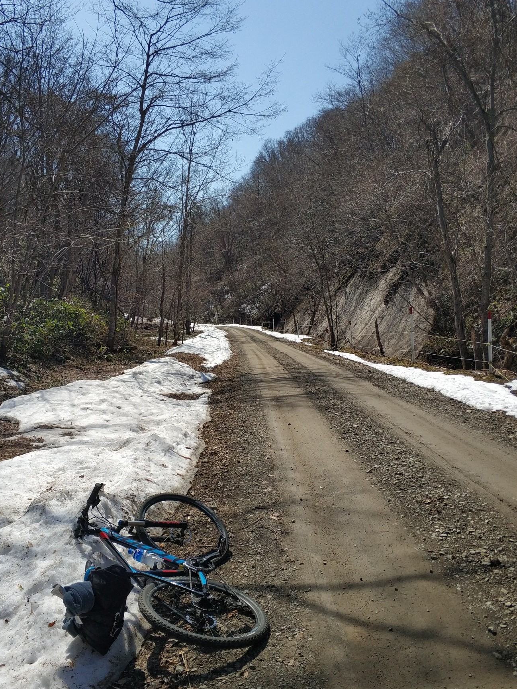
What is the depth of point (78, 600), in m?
3.016
